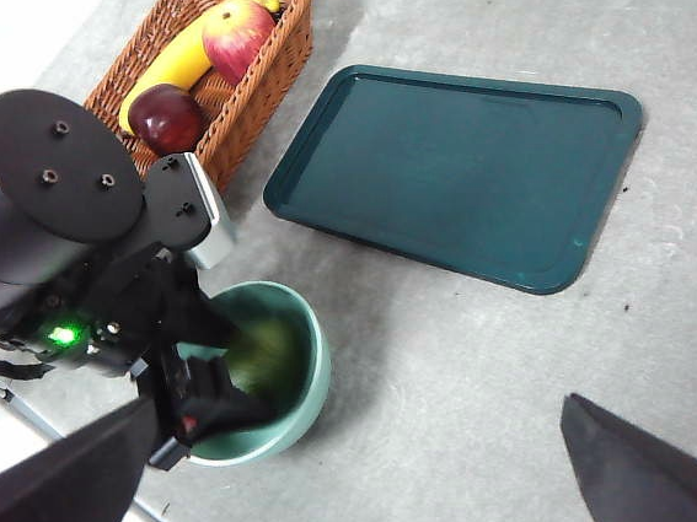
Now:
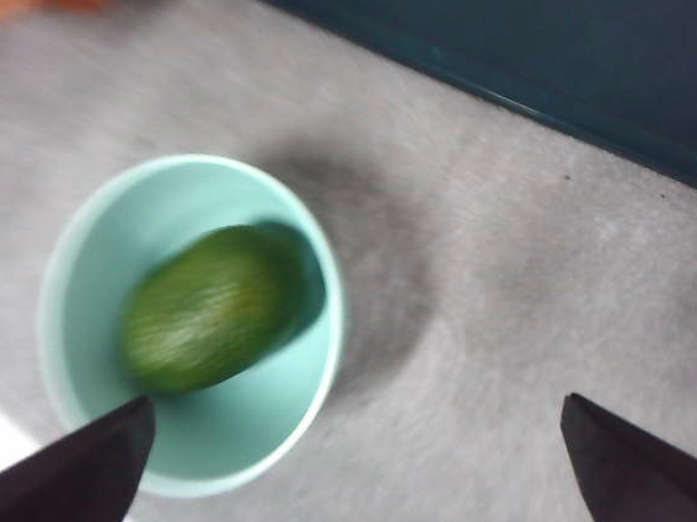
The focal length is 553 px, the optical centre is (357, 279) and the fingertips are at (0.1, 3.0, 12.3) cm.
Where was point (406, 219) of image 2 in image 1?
[368, 325]
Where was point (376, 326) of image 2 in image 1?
[351, 390]
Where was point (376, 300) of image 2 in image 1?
[351, 374]
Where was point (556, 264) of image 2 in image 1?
[454, 341]
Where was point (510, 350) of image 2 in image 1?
[431, 394]
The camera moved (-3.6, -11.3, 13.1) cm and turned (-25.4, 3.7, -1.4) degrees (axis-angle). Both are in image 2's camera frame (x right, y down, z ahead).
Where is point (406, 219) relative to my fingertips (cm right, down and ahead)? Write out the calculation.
In image 1: (368, 325)
Lens distortion: small
With the camera's turn undone = (368, 325) rotated by (25.4, -3.7, 1.4) degrees = (333, 70)
Parallax in y = 70 - 219 = -149 px
Pixels from centre = 70 - 279 = -209 px
Depth = (focal length · move down - pixels from centre · move ahead) / parallax = (553 · (-11.3) - (-209) · 13.1) / (-149) = (-6248.9 - (-2737.9)) / (-149) = -3511 / (-149) = 23.6 cm
Right of the camera = (x - centre x) · depth / focal length = (406 - 357) · 23.6 / 553 = 2.1 cm
Down from the camera = (y - centre y) · depth / focal length = (219 - 279) · 23.6 / 553 = -2.6 cm
From the fingertips = (right, down, depth) - fingertips = (2.1, -2.6, 23.6) - (0.1, 3.0, 12.3) = (2.0, -5.6, 11.3) cm
Would the fingertips close on that exact spot? no
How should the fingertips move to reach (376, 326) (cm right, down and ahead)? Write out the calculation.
In image 1: (351, 390)
Lens distortion: small
With the camera's turn undone = (351, 390) rotated by (25.4, -3.7, 1.4) degrees = (315, 140)
Parallax in y = 140 - 326 = -186 px
Pixels from centre = 140 - 279 = -139 px
Depth = (focal length · move down - pixels from centre · move ahead) / parallax = (553 · (-11.3) - (-139) · 13.1) / (-186) = (-6248.9 - (-1820.9)) / (-186) = -4428 / (-186) = 23.8 cm
Right of the camera = (x - centre x) · depth / focal length = (376 - 357) · 23.8 / 553 = 0.8 cm
Down from the camera = (y - centre y) · depth / focal length = (326 - 279) · 23.8 / 553 = 2.0 cm
From the fingertips = (right, down, depth) - fingertips = (0.8, 2.0, 23.8) - (0.1, 3.0, 12.3) = (0.7, -1.0, 11.5) cm
Would the fingertips close on that exact spot? no
